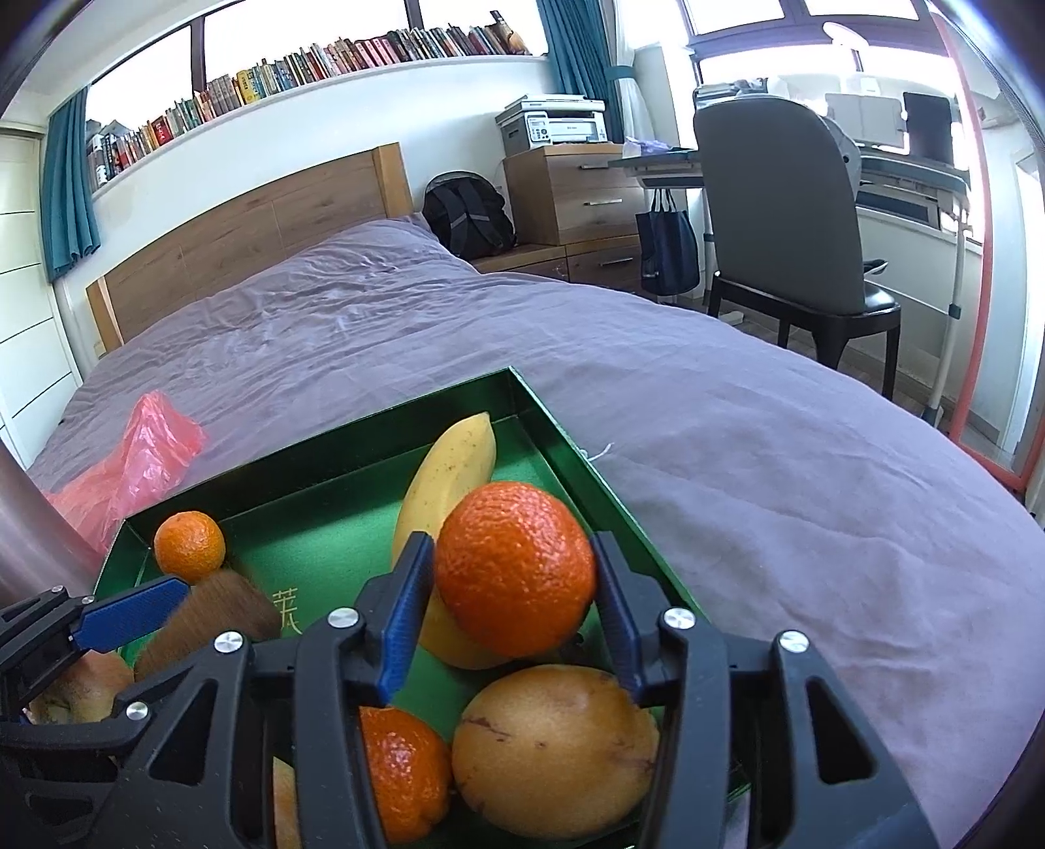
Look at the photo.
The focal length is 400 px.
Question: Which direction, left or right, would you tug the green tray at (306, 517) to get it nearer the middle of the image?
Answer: right

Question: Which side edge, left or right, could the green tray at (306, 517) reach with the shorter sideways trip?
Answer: left

